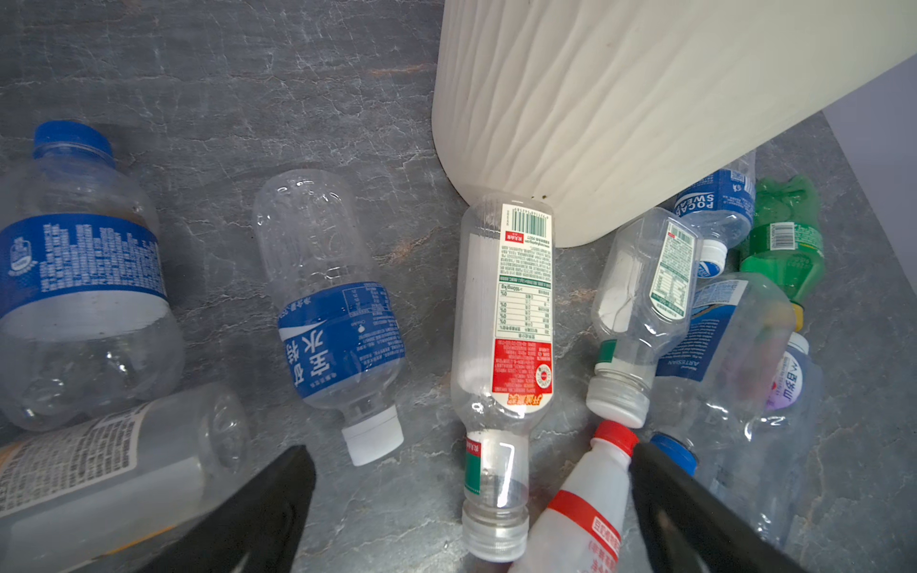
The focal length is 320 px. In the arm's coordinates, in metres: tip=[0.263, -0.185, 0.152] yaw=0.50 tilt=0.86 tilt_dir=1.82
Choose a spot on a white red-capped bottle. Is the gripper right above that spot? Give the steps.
White red-capped bottle: pixel (574, 538)
Spot straight below the gripper: (403, 436)
Offset right in the picture ~ 0.102 m
Offset up in the picture ~ -0.053 m
Picture right, in the arm's axes = (cos(yaw), sin(yaw)) = (cos(0.50), sin(0.50)) = (0.878, 0.479)
Picture up, in the arm's axes = (-sin(yaw), cos(yaw)) = (-0.479, 0.878)
Move = offset right * picture right + offset up * picture up = 0.102 * (0.878, 0.479) + (-0.053) * (-0.479, 0.878) = (0.115, 0.002) m
Goal = tip + move = (0.263, -0.185) + (0.115, 0.002) = (0.378, -0.183) m
Length of the move = sqrt(0.115**2 + 0.002**2) = 0.115 m
Lined up (within 0.02 m)? 0.115 >= 0.02, so no
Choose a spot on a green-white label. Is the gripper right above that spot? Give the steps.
Green-white label: pixel (676, 259)
Spot straight below the gripper: (403, 436)
Offset right in the picture ~ 0.197 m
Offset up in the picture ~ 0.118 m
Picture right, in the arm's axes = (cos(yaw), sin(yaw)) = (cos(0.50), sin(0.50)) = (0.878, 0.479)
Picture up, in the arm's axes = (-sin(yaw), cos(yaw)) = (-0.479, 0.878)
Move = offset right * picture right + offset up * picture up = 0.197 * (0.878, 0.479) + 0.118 * (-0.479, 0.878) = (0.116, 0.198) m
Goal = tip + move = (0.263, -0.185) + (0.116, 0.198) = (0.379, 0.013) m
Length of the move = sqrt(0.116**2 + 0.198**2) = 0.229 m
Lined up (within 0.02 m)? 0.229 >= 0.02, so no
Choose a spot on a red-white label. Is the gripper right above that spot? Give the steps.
Red-white label: pixel (568, 504)
Spot straight below the gripper: (403, 436)
Offset right in the picture ~ 0.105 m
Offset up in the picture ~ -0.039 m
Picture right, in the arm's axes = (cos(yaw), sin(yaw)) = (cos(0.50), sin(0.50)) = (0.878, 0.479)
Picture up, in the arm's axes = (-sin(yaw), cos(yaw)) = (-0.479, 0.878)
Move = offset right * picture right + offset up * picture up = 0.105 * (0.878, 0.479) + (-0.039) * (-0.479, 0.878) = (0.111, 0.016) m
Goal = tip + move = (0.263, -0.185) + (0.111, 0.016) = (0.374, -0.169) m
Length of the move = sqrt(0.111**2 + 0.016**2) = 0.112 m
Lined up (within 0.02 m)? 0.112 >= 0.02, so no
